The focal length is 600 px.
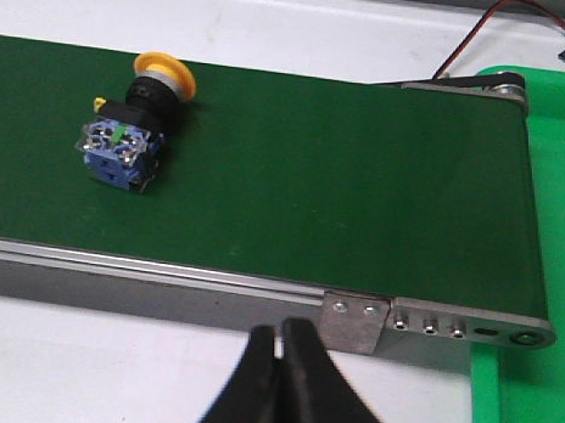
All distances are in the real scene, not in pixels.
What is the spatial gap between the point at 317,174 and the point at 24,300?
19.1 cm

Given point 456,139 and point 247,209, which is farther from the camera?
point 456,139

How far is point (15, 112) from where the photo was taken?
35.0cm

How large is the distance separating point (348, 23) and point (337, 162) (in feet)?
0.72

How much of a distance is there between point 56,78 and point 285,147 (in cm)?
14.9

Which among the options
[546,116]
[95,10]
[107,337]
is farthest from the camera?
[95,10]

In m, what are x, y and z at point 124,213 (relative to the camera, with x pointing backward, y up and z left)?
(-0.316, -0.001, 0.083)

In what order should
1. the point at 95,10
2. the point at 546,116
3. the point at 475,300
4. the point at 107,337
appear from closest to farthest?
1. the point at 475,300
2. the point at 107,337
3. the point at 546,116
4. the point at 95,10

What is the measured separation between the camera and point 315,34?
508 millimetres

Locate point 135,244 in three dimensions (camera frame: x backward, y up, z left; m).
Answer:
(-0.306, -0.017, 0.075)

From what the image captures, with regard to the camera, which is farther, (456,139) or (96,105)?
(456,139)

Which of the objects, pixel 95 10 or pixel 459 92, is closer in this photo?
pixel 459 92

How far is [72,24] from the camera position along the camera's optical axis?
503 millimetres

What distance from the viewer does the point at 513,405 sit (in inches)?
13.18

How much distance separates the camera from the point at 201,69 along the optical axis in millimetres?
379

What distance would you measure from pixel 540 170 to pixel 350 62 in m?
0.17

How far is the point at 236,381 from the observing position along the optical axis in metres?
0.09

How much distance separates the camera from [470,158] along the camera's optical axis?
1.143 feet

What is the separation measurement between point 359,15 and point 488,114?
20.0 centimetres

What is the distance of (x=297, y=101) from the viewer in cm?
36.9

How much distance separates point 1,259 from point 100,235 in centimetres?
5.4

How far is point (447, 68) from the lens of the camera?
492 millimetres

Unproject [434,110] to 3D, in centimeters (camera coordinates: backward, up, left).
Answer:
(-36.9, 6.2, -9.3)
